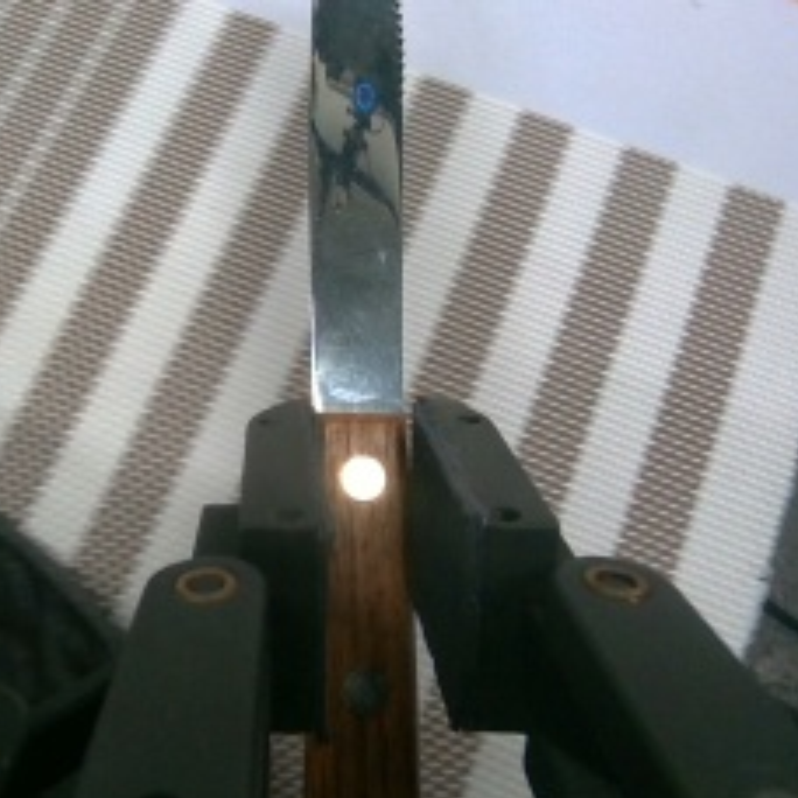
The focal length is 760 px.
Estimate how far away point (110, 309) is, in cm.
15.0
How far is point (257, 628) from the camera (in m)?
0.064
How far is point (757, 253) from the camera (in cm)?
15.1
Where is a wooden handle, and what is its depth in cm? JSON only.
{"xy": [362, 761], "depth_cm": 8.2}
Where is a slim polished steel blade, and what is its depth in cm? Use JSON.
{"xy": [341, 166], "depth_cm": 10.1}
